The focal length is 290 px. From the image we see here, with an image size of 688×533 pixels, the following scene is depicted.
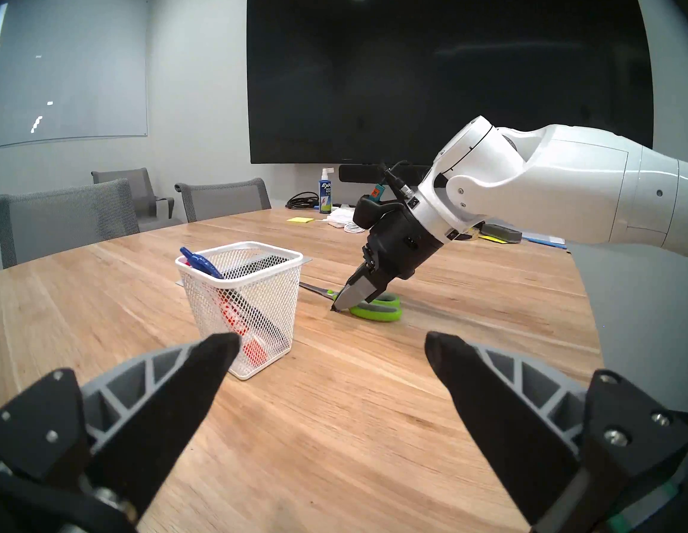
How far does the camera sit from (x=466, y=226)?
33.1 centimetres

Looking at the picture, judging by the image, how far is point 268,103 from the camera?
1.322 metres

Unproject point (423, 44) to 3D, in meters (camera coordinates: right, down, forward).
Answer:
(0.285, -0.778, 0.921)

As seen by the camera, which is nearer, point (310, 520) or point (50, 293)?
point (310, 520)

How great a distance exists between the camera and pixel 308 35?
3.696 ft

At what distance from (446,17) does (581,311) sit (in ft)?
3.344

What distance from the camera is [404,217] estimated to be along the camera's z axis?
0.347 metres

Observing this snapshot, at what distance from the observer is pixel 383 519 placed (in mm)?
158

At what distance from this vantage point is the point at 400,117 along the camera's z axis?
1043 mm

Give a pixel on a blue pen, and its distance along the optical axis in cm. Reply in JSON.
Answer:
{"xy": [201, 262], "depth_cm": 24.0}

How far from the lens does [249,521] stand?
5.93 inches

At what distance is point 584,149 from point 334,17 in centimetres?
125.4

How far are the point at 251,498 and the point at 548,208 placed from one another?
327mm

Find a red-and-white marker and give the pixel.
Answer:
[244, 329]

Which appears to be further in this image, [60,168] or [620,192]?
[60,168]

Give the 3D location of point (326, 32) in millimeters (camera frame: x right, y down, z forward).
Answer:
(-67, -971, 1080)

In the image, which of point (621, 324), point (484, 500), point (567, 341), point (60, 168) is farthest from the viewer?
point (60, 168)

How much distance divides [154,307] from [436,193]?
0.415m

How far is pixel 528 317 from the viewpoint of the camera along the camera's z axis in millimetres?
402
